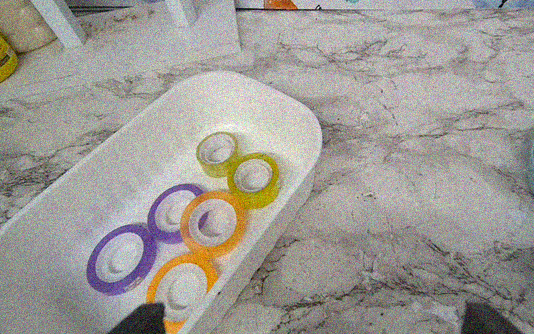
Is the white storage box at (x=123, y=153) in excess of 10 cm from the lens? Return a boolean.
True

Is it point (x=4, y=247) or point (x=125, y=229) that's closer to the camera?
point (x=4, y=247)

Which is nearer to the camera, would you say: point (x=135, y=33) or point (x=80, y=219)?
point (x=80, y=219)

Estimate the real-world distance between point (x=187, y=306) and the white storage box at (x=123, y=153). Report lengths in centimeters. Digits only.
13

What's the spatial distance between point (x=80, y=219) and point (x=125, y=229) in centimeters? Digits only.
3

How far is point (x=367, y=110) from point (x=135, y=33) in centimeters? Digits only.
34

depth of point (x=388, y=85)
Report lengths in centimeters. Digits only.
35

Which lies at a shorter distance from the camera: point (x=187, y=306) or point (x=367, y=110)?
point (x=187, y=306)

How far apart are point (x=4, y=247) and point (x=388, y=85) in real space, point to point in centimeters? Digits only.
37

